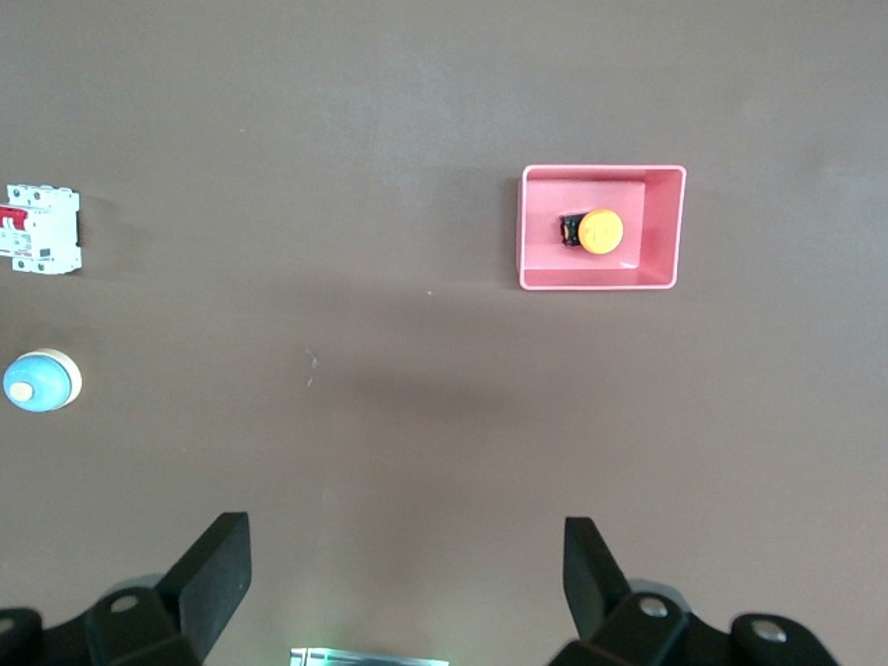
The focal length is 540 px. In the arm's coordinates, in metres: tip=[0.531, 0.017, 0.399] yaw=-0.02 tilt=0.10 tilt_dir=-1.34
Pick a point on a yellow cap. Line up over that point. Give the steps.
Yellow cap: at (600, 232)
Going straight down, the gripper lands at: (422, 308)
Gap right in the image ≈ 0.156 m
Gap up in the image ≈ 0.078 m
Image right, in the arm's axes = (cos(yaw), sin(yaw)) = (cos(-0.02), sin(-0.02)) = (1.000, -0.020)
Image up, in the arm's axes = (-sin(yaw), cos(yaw)) = (0.020, 1.000)
Move = gap right × image right + gap up × image up = 0.156 × (1.000, -0.020) + 0.078 × (0.020, 1.000) = (0.158, 0.075) m
Goal = tip + move = (0.531, 0.017) + (0.158, 0.075) = (0.689, 0.092) m
Distance to move = √(0.158² + 0.075²) = 0.175 m
Lined up before the move (within 0.02 m)? 0.175 ≥ 0.02, so no
